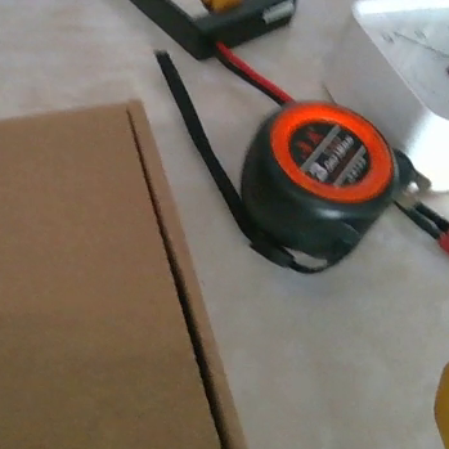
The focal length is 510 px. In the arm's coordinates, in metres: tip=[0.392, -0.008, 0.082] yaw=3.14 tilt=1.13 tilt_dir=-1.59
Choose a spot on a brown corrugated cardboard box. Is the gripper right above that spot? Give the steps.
Brown corrugated cardboard box: at (9, 254)
Spot straight below the gripper: (187, 421)
Error right in the picture ≈ -0.047 m
Error up in the picture ≈ 0.040 m
Picture right, in the arm's axes = (cos(yaw), sin(yaw)) = (cos(3.14), sin(3.14)) = (-1.000, 0.002)
Picture up, in the arm's axes = (-sin(yaw), cos(yaw)) = (-0.002, -1.000)
Move = error right × picture right + error up × picture up = -0.047 × (-1.000, 0.002) + 0.040 × (-0.002, -1.000) = (0.047, -0.040) m
New position = tip + move = (0.392, -0.008) + (0.047, -0.040) = (0.439, -0.048) m
Distance to move = √(0.047² + (-0.040)²) = 0.062 m
Lined up (within 0.02 m)? 0.062 ≥ 0.02, so no
